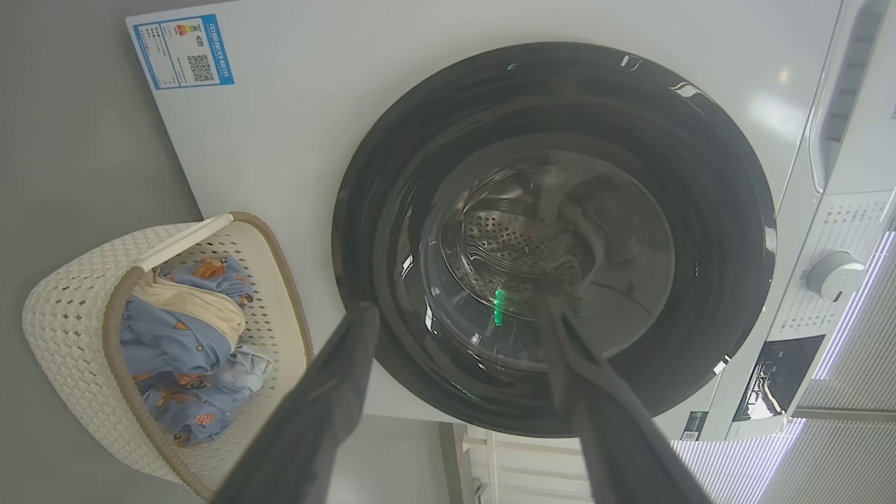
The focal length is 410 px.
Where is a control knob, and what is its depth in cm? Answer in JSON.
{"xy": [834, 275], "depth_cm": 43.1}
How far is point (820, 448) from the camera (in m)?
1.974
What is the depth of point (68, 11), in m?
0.373
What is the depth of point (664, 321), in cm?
47.8
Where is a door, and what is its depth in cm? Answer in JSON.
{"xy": [709, 199], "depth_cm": 39.4}
